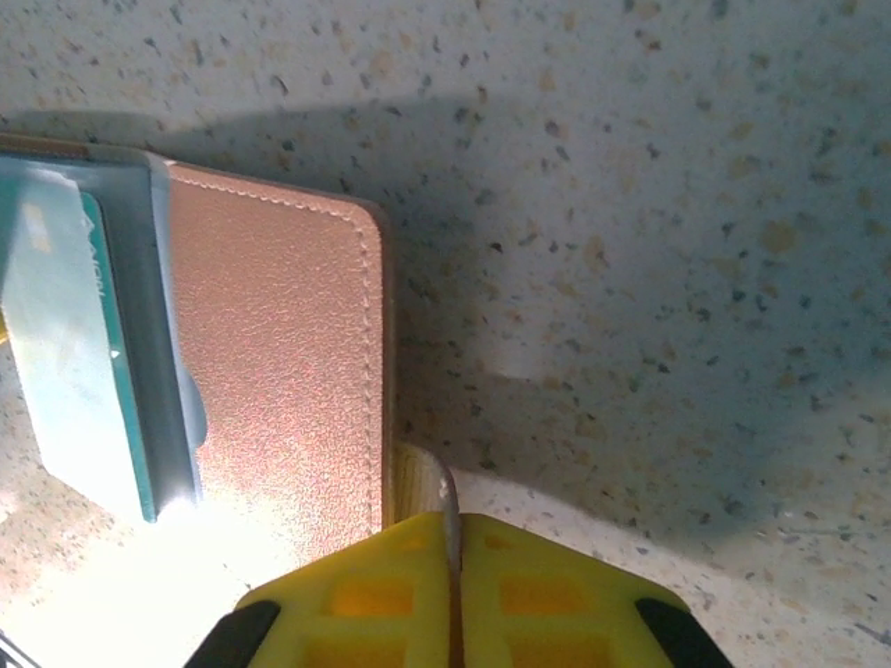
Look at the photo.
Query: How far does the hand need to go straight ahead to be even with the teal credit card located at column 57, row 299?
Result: Something like 5.4 cm.
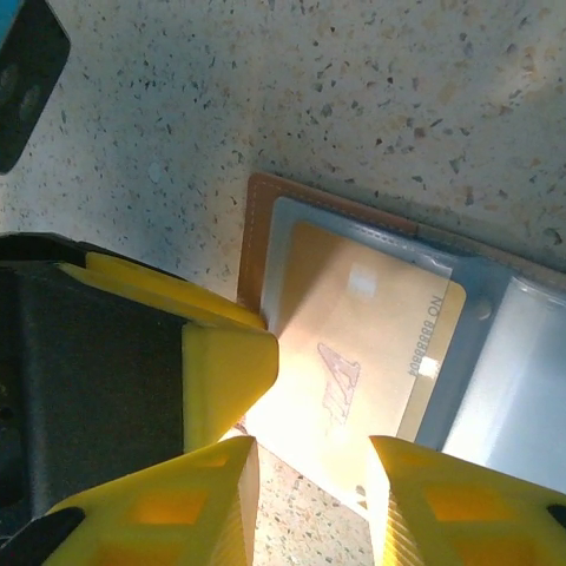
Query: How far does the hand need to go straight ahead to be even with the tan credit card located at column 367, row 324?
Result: Something like 4.8 cm.
